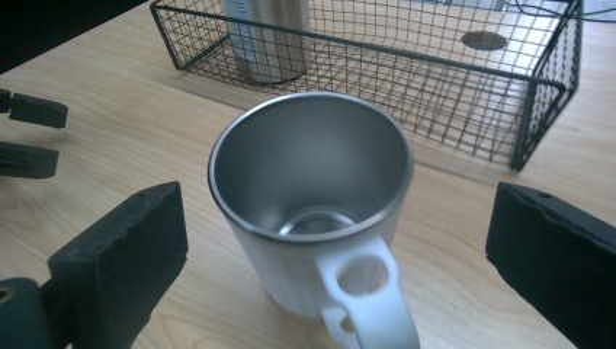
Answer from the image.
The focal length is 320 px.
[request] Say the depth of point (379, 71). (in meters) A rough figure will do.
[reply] 0.35m from the camera.
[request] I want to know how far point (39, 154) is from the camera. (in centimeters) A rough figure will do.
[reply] Somewhere near 23cm.
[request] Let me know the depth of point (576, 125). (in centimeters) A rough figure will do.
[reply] The depth is 27cm.
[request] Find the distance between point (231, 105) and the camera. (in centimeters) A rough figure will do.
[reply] About 33cm from the camera.
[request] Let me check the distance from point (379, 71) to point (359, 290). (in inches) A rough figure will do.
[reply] Roughly 10in.
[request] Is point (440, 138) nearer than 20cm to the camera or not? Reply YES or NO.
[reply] NO
